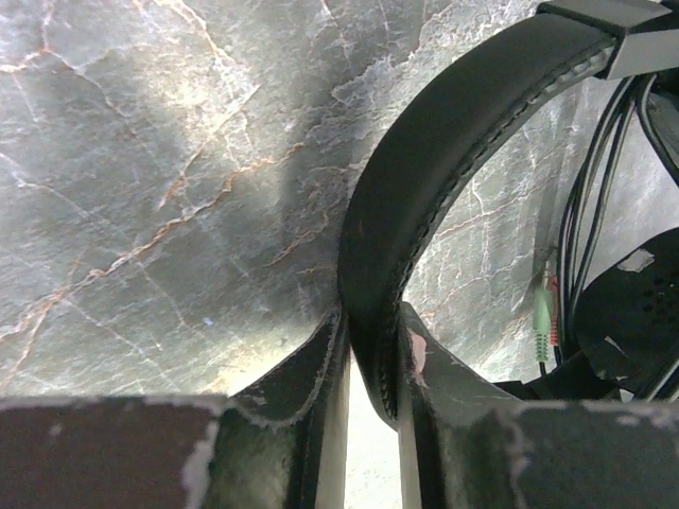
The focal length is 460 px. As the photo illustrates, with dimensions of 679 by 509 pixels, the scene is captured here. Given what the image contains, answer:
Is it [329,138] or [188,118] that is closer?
[188,118]

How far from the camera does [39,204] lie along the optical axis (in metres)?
0.096

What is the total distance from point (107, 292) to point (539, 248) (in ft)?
0.568

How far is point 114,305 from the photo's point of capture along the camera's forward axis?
4.43 inches

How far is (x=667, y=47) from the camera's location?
0.100 m

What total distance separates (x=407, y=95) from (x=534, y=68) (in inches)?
1.80

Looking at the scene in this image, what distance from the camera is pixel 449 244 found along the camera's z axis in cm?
16.8

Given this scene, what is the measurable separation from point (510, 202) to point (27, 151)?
154 mm

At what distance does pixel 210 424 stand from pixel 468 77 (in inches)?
3.54

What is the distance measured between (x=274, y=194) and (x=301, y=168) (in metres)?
0.010

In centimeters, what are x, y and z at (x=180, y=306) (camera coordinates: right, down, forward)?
(-4.1, 1.4, 12.2)

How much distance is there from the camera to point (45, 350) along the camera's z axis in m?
0.109

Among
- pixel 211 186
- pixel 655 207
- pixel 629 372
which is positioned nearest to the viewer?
pixel 211 186

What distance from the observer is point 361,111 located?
12.6cm

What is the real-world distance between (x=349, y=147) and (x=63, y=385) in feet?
0.305

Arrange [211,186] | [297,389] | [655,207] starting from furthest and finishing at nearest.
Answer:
[655,207] > [211,186] > [297,389]

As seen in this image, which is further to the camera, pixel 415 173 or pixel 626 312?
pixel 626 312

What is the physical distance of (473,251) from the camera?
0.178 meters

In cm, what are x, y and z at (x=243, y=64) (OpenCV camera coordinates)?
(-2.1, -4.3, 10.5)

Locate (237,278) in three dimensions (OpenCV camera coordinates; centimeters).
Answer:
(-2.7, 0.6, 12.7)

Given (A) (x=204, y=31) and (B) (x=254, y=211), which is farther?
(B) (x=254, y=211)

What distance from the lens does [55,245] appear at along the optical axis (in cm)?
10.1

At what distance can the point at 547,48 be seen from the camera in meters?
0.093
